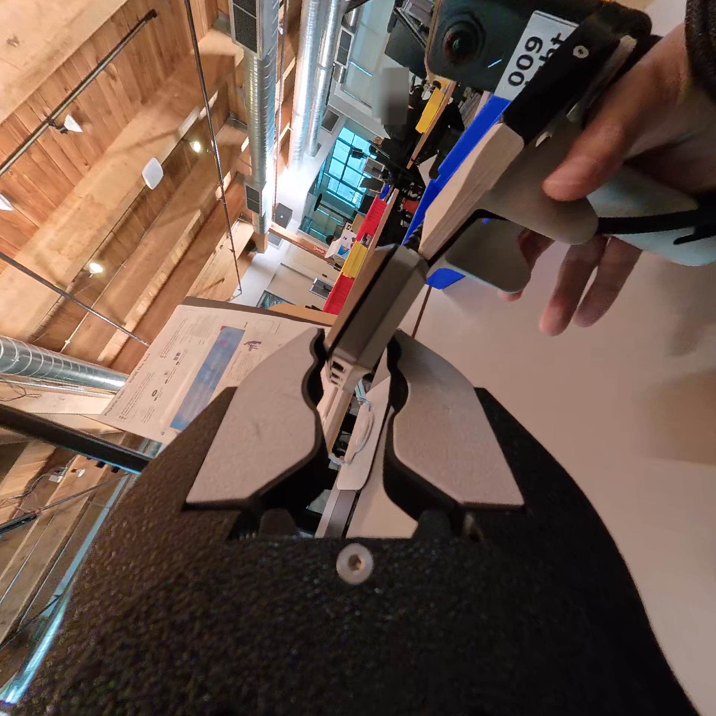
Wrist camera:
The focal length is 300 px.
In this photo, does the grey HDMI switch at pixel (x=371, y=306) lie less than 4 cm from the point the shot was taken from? no
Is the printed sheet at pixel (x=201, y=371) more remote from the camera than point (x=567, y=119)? yes
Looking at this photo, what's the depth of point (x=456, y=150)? 50.6 cm
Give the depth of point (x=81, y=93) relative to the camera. 252.9 cm
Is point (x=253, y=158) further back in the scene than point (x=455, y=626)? yes
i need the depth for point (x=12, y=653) 466.8 cm
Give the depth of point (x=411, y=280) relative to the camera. 8.8 cm
